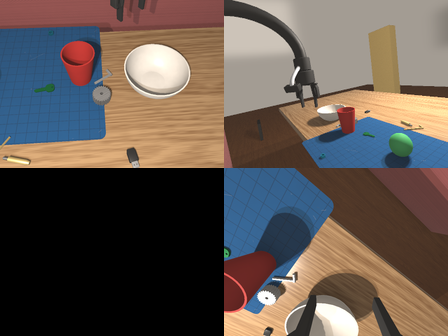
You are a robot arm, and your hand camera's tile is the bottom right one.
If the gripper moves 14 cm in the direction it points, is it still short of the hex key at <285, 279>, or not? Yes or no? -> No.
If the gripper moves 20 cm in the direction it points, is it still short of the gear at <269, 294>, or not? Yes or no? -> No.
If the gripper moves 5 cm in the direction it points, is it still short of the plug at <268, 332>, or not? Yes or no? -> Yes.
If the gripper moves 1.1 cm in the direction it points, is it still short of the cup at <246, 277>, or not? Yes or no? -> Yes.
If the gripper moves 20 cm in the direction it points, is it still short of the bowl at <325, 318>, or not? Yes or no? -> No.
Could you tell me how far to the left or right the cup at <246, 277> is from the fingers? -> Left by 5.0 in.
